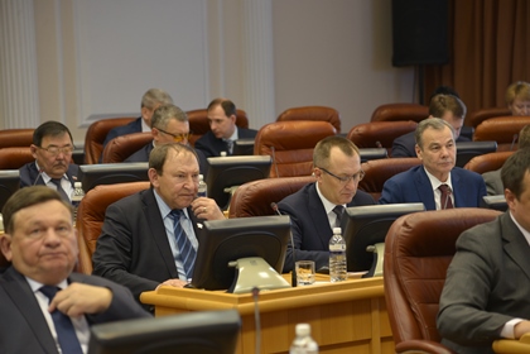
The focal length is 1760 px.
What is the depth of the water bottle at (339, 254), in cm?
686.1
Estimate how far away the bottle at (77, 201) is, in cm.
836.1
